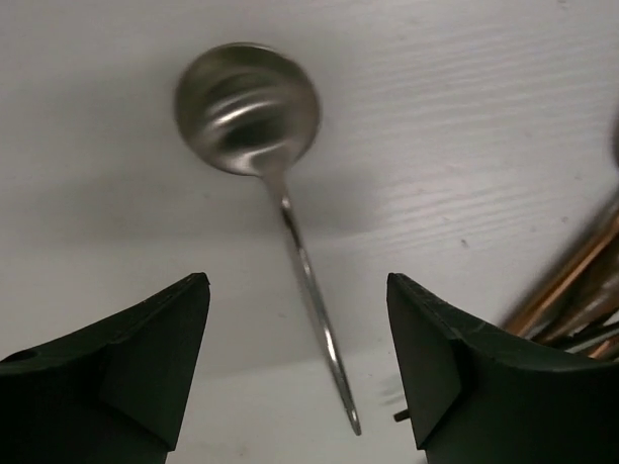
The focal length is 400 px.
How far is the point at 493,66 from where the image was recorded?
0.458ft

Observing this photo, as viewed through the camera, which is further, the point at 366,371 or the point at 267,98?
the point at 366,371

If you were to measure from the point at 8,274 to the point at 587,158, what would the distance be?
0.822 feet

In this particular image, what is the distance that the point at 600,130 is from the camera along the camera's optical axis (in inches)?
5.93

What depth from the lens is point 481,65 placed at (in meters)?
0.14

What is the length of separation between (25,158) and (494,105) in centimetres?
17.9

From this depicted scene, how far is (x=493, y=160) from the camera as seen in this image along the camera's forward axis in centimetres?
15.5

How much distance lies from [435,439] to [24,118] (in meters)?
0.17

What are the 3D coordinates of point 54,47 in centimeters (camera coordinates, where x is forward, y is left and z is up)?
(13.4, 8.7, 6.3)

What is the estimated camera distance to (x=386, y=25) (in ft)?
0.44

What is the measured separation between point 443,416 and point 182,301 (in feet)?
0.26

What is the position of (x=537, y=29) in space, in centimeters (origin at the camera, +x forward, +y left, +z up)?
(13.5, -7.8, 6.9)

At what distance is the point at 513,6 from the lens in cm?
13.1

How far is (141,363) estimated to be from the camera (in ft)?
0.29

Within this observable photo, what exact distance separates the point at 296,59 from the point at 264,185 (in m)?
0.05

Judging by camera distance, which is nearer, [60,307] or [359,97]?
[359,97]

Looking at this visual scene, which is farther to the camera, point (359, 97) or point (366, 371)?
point (366, 371)

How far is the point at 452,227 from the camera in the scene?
169mm

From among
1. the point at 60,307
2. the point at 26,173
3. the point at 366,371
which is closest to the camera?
the point at 26,173

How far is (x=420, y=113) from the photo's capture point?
0.15 metres

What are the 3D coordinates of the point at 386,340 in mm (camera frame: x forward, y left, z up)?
(197, -39, -54)

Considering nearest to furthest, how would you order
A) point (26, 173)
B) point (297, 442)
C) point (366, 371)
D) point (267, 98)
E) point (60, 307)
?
1. point (267, 98)
2. point (26, 173)
3. point (60, 307)
4. point (366, 371)
5. point (297, 442)

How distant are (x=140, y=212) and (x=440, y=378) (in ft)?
0.43
